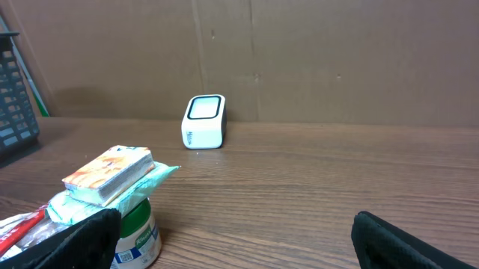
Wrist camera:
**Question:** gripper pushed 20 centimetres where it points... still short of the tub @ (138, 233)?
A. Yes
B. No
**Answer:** B.

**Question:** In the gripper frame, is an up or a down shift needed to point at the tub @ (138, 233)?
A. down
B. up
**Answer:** A.

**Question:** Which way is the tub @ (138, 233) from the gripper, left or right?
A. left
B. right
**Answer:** A.

